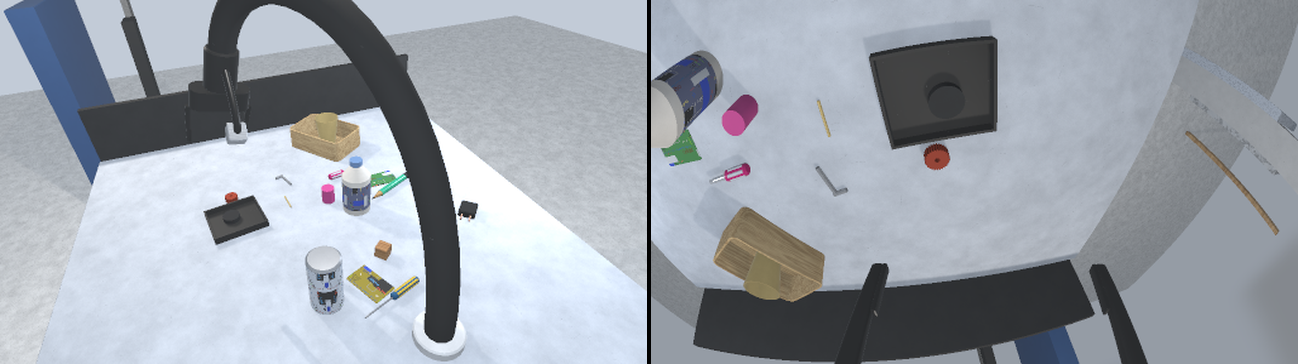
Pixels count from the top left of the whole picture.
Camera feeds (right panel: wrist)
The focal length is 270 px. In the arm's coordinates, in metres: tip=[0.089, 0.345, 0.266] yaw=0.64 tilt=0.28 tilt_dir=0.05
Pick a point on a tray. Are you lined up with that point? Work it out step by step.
Tray: pixel (928, 72)
Going straight down, the gripper lands at: (936, 89)
Gap right in the picture ≈ -0.008 m
Gap up in the picture ≈ 0.017 m
Picture right, in the arm's axes = (cos(yaw), sin(yaw)) = (cos(0.64), sin(0.64)) = (0.802, 0.597)
Picture up, in the arm's axes = (-sin(yaw), cos(yaw)) = (-0.597, 0.802)
Move = gap right × picture right + gap up × picture up = -0.008 × (0.802, 0.597) + 0.017 × (-0.597, 0.802) = (-0.017, 0.009) m
Target = tip + move = (0.089, 0.345) + (-0.017, 0.009) = (0.072, 0.354) m
Distance to move = √((-0.017)² + 0.009²) = 0.019 m
Lined up (within 0.02 m)? 0.019 < 0.02, so yes
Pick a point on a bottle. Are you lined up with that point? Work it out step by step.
Bottle: pixel (687, 108)
Going straight down, the gripper lands at: (936, 89)
Gap right in the picture ≈ -0.257 m
Gap up in the picture ≈ 0.068 m (measured parallel to the ground, though from here the point appears below the landing spot)
Picture right, in the arm's axes = (cos(yaw), sin(yaw)) = (cos(0.64), sin(0.64)) = (0.802, 0.597)
Picture up, in the arm's axes = (-sin(yaw), cos(yaw)) = (-0.597, 0.802)
Move = gap right × picture right + gap up × picture up = -0.257 × (0.802, 0.597) + 0.068 × (-0.597, 0.802) = (-0.247, -0.099) m
Target = tip + move = (0.089, 0.345) + (-0.247, -0.099) = (-0.158, 0.246) m
Distance to move = √((-0.247)² + (-0.099)²) = 0.266 m
Lined up (within 0.02 m)? 0.266 ≥ 0.02, so no
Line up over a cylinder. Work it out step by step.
Cylinder: pixel (739, 115)
Going straight down, the gripper lands at: (936, 89)
Gap right in the picture ≈ -0.223 m
Gap up in the picture ≈ 0.027 m (measured parallel to the ground, though from here the point appears below the landing spot)
Picture right, in the arm's axes = (cos(yaw), sin(yaw)) = (cos(0.64), sin(0.64)) = (0.802, 0.597)
Picture up, in the arm's axes = (-sin(yaw), cos(yaw)) = (-0.597, 0.802)
Move = gap right × picture right + gap up × picture up = -0.223 × (0.802, 0.597) + 0.027 × (-0.597, 0.802) = (-0.195, -0.111) m
Target = tip + move = (0.089, 0.345) + (-0.195, -0.111) = (-0.106, 0.234) m
Distance to move = √((-0.195)² + (-0.111)²) = 0.224 m
Lined up before moving (within 0.02 m)? 0.224 ≥ 0.02, so no
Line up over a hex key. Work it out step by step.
Hex key: pixel (829, 183)
Going straight down, the gripper lands at: (936, 89)
Gap right in the picture ≈ -0.162 m
Gap up in the picture ≈ -0.117 m
Picture right, in the arm's axes = (cos(yaw), sin(yaw)) = (cos(0.64), sin(0.64)) = (0.802, 0.597)
Picture up, in the arm's axes = (-sin(yaw), cos(yaw)) = (-0.597, 0.802)
Move = gap right × picture right + gap up × picture up = -0.162 × (0.802, 0.597) + (-0.117) × (-0.597, 0.802) = (-0.060, -0.191) m
Target = tip + move = (0.089, 0.345) + (-0.060, -0.191) = (0.029, 0.154) m
Distance to move = √((-0.060)² + (-0.191)²) = 0.200 m
Lined up before moving (within 0.02 m)? 0.200 ≥ 0.02, so no
